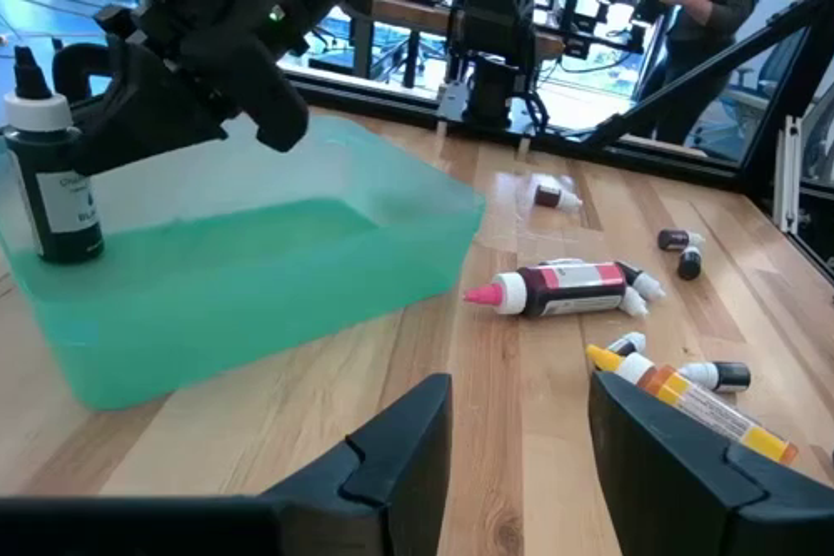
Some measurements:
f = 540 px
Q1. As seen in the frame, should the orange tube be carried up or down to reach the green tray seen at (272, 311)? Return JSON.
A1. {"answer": "up"}

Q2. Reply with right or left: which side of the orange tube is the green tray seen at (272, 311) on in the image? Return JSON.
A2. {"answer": "left"}

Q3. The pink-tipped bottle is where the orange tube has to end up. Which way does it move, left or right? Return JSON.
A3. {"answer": "left"}

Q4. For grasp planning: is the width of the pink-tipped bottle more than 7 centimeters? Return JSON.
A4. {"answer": false}

